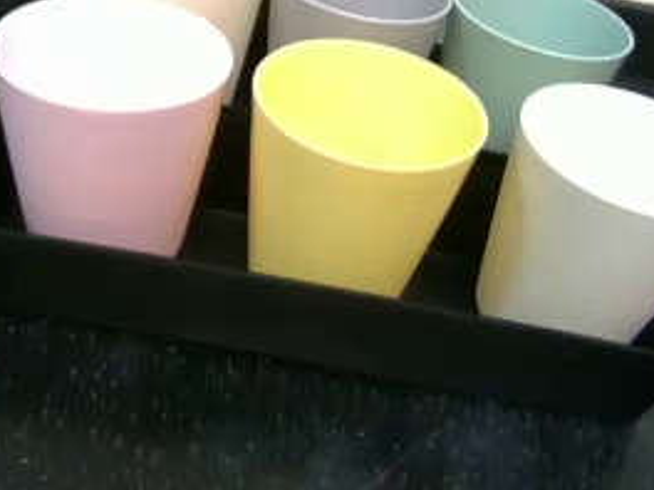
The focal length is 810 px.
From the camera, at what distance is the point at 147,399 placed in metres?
0.257

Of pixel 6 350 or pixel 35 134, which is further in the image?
pixel 6 350

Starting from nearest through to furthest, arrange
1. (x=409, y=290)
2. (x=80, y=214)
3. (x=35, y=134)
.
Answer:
1. (x=35, y=134)
2. (x=80, y=214)
3. (x=409, y=290)

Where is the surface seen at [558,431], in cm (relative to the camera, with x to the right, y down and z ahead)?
(7.7, 6.2, 28.1)

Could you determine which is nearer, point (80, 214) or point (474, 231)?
point (80, 214)

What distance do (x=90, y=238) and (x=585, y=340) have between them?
6.37 inches

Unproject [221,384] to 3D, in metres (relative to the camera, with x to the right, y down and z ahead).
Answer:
(-0.035, 0.046, 0.268)

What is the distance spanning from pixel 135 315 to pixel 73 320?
2.3 centimetres

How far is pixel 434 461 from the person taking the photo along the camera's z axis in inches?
10.30

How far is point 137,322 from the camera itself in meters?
0.272

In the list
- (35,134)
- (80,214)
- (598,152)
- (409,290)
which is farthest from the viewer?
(409,290)

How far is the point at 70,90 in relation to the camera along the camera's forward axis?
263 mm

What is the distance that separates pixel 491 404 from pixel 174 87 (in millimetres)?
155

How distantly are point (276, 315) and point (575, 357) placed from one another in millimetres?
98

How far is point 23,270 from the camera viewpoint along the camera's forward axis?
25.5 centimetres

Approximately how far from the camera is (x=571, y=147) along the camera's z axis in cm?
28.7

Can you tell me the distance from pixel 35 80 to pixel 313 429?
14.4 centimetres

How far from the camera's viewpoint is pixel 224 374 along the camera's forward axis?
271 mm

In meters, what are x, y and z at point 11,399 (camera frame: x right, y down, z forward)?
(-0.098, 0.048, 0.245)

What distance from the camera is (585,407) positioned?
0.938ft

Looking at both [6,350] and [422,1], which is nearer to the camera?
[6,350]

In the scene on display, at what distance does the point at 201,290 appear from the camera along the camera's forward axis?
25.8cm
